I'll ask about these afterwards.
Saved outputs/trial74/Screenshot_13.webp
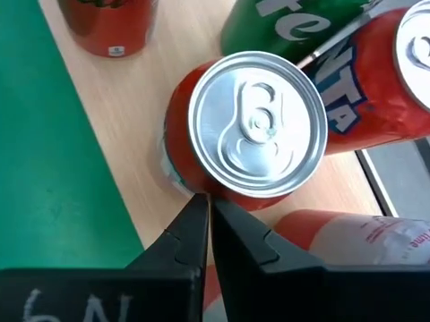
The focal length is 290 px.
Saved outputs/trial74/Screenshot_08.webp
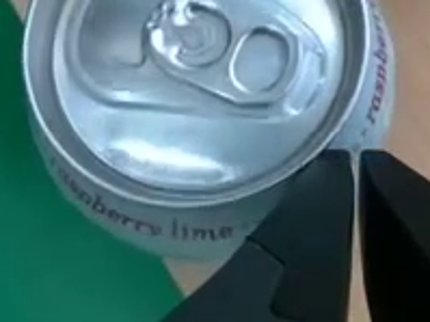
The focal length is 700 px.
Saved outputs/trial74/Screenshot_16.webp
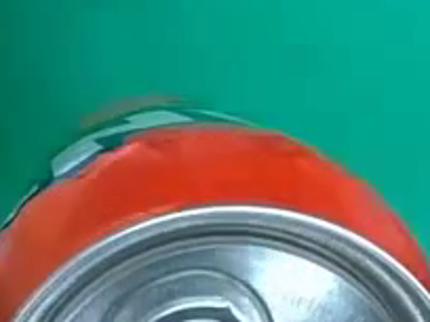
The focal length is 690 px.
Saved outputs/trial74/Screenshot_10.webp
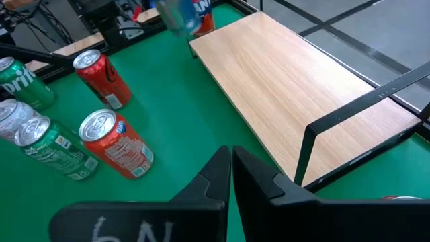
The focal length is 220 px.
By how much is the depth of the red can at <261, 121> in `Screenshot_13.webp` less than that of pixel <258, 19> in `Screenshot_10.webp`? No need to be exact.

397 millimeters

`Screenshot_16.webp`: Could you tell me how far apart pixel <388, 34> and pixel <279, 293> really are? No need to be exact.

Approximately 195 millimeters

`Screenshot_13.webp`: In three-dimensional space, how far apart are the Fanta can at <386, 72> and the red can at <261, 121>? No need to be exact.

Approximately 66 millimeters

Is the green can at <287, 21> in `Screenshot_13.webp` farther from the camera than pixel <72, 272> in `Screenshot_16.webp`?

Yes

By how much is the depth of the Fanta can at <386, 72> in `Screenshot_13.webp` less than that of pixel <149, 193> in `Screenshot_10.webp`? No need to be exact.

218 millimeters

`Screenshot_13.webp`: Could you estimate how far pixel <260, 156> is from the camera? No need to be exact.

Approximately 113 millimeters

